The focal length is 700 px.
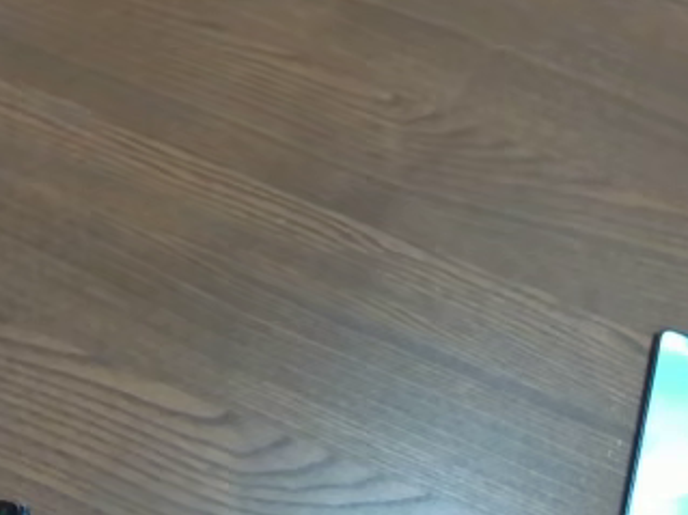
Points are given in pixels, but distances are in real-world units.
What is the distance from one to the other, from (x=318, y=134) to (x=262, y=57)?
84 mm

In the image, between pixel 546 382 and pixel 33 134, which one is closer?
pixel 546 382

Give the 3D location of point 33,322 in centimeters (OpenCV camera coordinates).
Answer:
(-19.4, 4.1, 44.3)

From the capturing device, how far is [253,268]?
477mm

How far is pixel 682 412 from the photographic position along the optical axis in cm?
45.7

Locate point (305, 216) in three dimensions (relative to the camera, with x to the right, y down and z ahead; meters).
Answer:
(-0.027, -0.028, 0.500)

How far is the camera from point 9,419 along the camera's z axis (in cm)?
41.3

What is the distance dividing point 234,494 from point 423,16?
41.9 centimetres

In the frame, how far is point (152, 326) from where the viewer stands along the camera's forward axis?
0.450 meters

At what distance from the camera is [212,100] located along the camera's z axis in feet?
1.766

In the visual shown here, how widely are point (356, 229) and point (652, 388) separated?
0.231 m

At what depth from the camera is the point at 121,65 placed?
543 millimetres

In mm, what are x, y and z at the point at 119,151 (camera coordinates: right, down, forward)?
(-159, -74, 508)

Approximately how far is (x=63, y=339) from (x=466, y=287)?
26.7 cm

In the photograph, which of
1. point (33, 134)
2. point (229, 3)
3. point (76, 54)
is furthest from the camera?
point (229, 3)

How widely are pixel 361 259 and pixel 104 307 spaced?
6.76 inches

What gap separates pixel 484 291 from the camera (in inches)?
19.21

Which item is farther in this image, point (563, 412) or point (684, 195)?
point (684, 195)

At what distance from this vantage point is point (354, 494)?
0.414m

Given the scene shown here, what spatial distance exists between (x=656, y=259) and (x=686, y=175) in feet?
0.296

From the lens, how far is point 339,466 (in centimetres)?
42.1

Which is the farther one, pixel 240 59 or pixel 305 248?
pixel 240 59

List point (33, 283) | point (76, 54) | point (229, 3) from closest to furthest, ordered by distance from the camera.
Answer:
point (33, 283), point (76, 54), point (229, 3)
